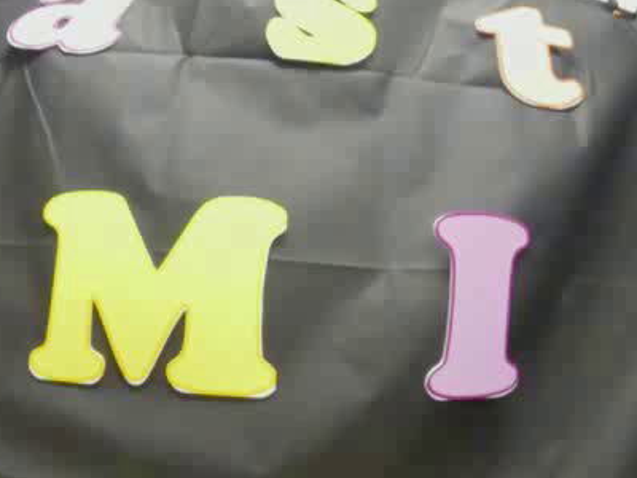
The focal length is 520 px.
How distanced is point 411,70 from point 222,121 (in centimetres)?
35.5

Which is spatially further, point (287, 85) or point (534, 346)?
point (287, 85)

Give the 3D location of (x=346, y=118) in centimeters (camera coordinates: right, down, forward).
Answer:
(4.5, -22.3, 81.0)

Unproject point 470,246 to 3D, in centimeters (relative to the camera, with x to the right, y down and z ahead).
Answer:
(22.6, 0.7, 74.1)

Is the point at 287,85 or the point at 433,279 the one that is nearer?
the point at 433,279

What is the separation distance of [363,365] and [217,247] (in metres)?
0.272

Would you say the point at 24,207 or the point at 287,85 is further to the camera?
the point at 287,85

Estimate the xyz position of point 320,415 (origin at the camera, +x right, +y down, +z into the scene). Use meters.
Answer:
(0.004, 0.265, 0.644)

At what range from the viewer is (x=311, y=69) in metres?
0.834

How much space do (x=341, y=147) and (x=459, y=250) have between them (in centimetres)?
25.3

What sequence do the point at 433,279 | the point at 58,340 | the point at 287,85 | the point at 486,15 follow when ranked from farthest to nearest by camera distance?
the point at 486,15, the point at 287,85, the point at 433,279, the point at 58,340

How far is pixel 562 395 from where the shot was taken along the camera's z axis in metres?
0.716

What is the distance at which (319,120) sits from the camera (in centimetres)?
80.1

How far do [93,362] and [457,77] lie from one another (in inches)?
31.81

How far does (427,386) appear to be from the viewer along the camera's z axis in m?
0.677

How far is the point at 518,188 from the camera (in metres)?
0.792

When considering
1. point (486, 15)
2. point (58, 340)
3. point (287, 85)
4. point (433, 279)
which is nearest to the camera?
point (58, 340)

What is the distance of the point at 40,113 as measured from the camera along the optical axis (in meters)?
0.716

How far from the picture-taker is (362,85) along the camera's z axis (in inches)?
33.01

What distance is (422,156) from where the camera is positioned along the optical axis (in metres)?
0.802

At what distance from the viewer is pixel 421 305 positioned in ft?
2.314

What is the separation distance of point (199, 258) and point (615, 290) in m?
0.682

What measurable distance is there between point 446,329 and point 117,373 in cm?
46.6
